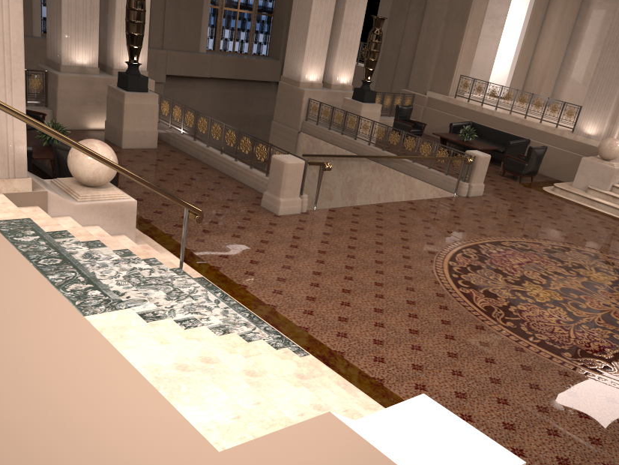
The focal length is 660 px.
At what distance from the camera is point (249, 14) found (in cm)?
2364

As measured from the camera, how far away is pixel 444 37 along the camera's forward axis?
63.0 feet

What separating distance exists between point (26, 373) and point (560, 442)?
433 centimetres

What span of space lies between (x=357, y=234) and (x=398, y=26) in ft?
40.0

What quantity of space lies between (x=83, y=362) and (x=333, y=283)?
4.55 meters

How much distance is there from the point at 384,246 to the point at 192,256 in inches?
117

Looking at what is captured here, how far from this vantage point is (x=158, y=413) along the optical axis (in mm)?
3397

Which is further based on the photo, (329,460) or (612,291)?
(612,291)

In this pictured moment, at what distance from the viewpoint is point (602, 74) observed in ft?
51.8

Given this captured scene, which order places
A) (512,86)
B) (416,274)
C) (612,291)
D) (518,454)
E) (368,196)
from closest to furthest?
1. (518,454)
2. (416,274)
3. (612,291)
4. (368,196)
5. (512,86)

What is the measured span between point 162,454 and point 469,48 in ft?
58.4

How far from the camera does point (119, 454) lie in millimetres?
3043

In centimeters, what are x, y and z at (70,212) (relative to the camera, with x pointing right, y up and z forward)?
(-236, 19, 664)

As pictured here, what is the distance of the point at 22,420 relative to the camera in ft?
10.4

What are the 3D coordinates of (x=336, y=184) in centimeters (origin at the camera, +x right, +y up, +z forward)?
(64, 109, 1576)

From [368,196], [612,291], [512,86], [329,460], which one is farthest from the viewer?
[512,86]

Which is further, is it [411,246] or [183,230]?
[411,246]

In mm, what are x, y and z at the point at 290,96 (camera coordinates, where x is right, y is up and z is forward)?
(-464, 3253, 16679)

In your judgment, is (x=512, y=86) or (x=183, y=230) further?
(x=512, y=86)

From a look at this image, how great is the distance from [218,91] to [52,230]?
1820 cm

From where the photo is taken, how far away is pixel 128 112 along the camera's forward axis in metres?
12.0

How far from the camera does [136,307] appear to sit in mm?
4787

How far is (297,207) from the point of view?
1030 centimetres
